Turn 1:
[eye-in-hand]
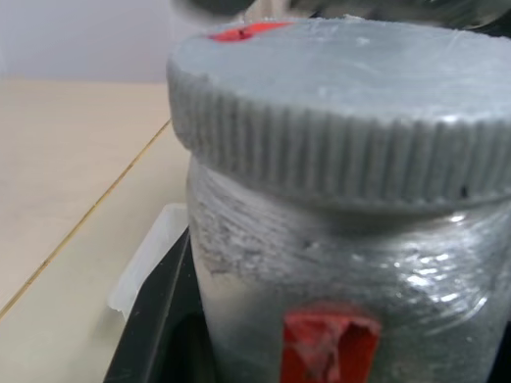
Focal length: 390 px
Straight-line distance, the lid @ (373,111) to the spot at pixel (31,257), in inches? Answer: 12.5 inches.
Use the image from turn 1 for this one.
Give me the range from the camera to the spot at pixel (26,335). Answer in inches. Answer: 9.5 inches.
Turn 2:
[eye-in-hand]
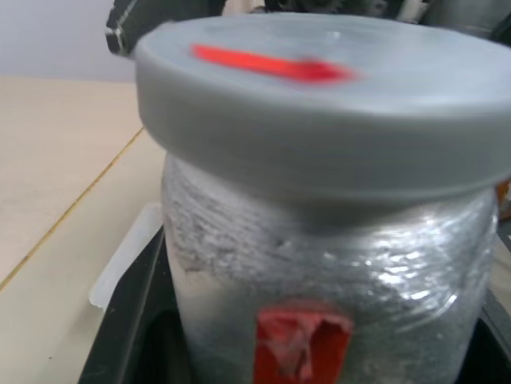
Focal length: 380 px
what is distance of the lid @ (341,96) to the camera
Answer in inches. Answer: 1.9 inches.
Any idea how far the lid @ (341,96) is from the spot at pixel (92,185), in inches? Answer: 14.3 inches.
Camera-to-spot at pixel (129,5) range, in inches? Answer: 3.1 inches.
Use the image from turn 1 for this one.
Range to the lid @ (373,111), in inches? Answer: 1.8 inches.
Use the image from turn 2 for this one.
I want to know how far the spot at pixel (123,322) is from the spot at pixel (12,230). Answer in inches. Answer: 11.9 inches.
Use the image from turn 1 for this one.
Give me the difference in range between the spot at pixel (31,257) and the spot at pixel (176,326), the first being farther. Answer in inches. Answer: 9.3 inches.
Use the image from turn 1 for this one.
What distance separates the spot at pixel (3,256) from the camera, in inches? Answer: 11.8 inches.
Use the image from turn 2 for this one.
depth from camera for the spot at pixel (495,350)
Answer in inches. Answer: 2.5 inches.
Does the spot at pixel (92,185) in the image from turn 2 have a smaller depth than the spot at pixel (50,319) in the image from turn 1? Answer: No.
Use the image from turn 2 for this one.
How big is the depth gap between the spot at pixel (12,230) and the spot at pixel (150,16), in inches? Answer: 8.7 inches.
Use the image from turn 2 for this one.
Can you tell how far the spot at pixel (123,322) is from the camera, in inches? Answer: 2.4 inches.
